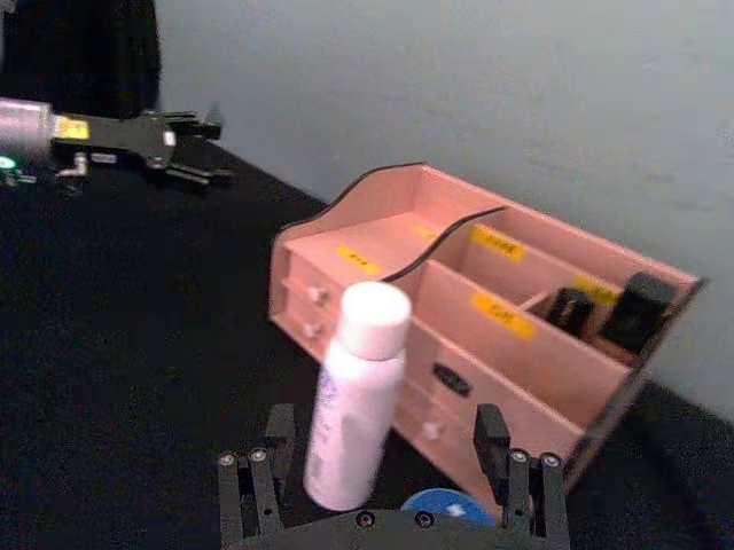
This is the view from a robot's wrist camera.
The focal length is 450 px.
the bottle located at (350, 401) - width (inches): 1.7
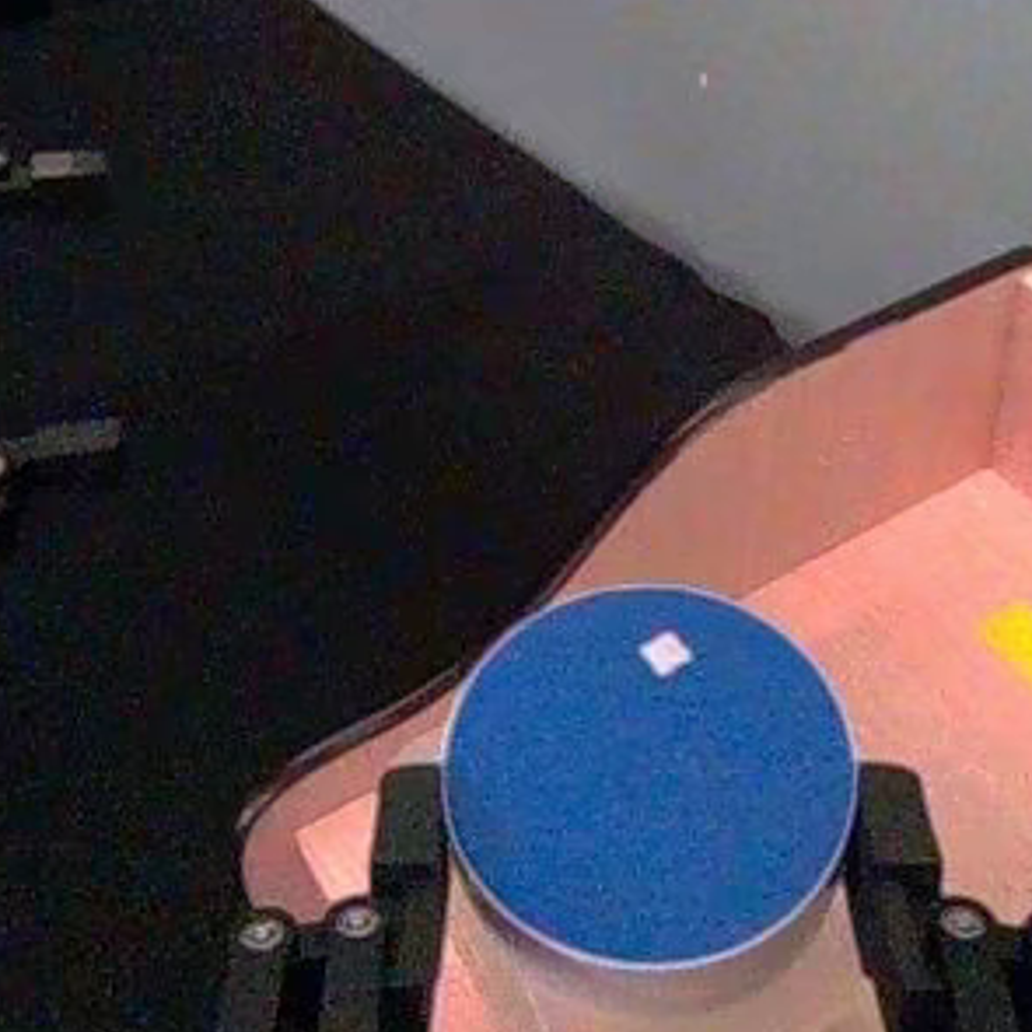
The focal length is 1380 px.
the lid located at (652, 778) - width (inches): 1.8
